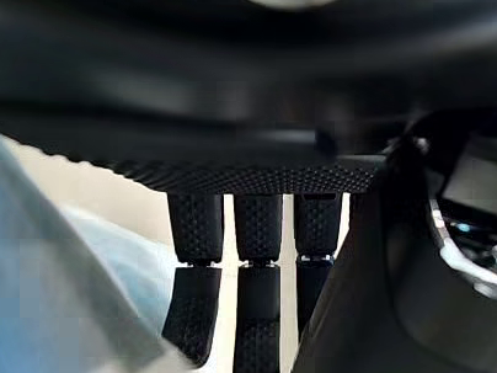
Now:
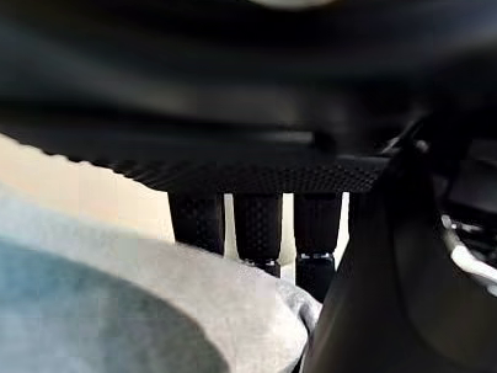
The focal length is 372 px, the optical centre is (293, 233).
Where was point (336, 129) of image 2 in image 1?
on the gripper
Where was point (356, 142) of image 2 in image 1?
on the gripper
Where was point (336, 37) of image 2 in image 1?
on the gripper
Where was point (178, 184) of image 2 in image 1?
on the gripper
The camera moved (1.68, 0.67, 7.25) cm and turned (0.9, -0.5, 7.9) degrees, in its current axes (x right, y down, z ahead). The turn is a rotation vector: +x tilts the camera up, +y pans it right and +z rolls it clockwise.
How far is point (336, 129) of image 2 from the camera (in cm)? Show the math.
In image 1: it moves with the camera, so can't triangulate
Estimated depth ≈ 6.2 cm
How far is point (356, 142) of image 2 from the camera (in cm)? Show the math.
In image 1: it moves with the camera, so can't triangulate
Estimated depth ≈ 6.6 cm
